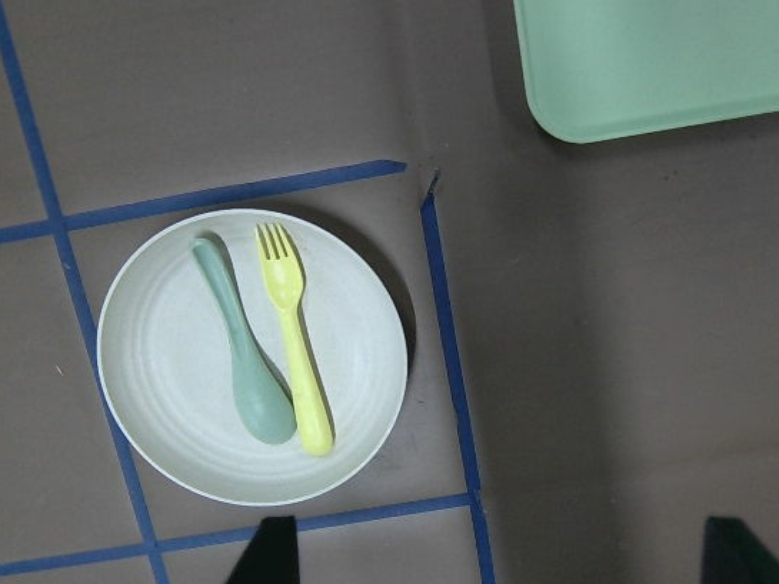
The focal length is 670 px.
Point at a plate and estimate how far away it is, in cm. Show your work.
Pixel: (162, 336)
Edges: (141, 247), (360, 466)
Size in the image = sqrt((360 - 141)^2 + (466 - 247)^2) = 310 px
Actual size ≈ 20.2 cm
Depth = focal length * actual size / size in the image = 670 * 20.2 / 310 = 43.7 cm
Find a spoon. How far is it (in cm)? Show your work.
Pixel: (263, 404)
Edges: (192, 248), (280, 443)
Size in the image = sqrt((280 - 192)^2 + (443 - 248)^2) = 214 px
Actual size ≈ 14.7 cm
Depth = focal length * actual size / size in the image = 670 * 14.7 / 214 = 46.0 cm
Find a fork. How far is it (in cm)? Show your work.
Pixel: (282, 274)
Edges: (271, 224), (323, 454)
Size in the image = sqrt((323 - 271)^2 + (454 - 224)^2) = 236 px
Actual size ≈ 16.1 cm
Depth = focal length * actual size / size in the image = 670 * 16.1 / 236 = 45.7 cm
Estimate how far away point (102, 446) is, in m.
0.48
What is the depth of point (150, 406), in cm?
46.0
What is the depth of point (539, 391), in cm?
46.8
